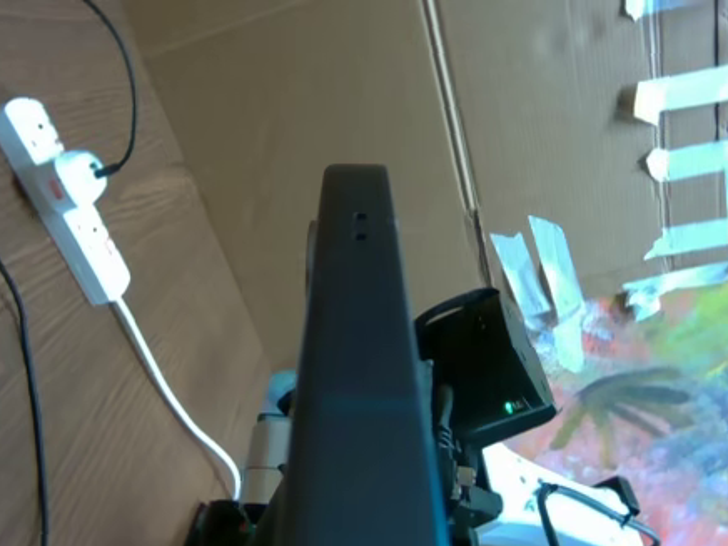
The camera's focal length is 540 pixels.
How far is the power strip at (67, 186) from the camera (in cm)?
50.5
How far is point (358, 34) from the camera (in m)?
0.80
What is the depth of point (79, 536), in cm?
46.8
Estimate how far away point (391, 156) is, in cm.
87.8
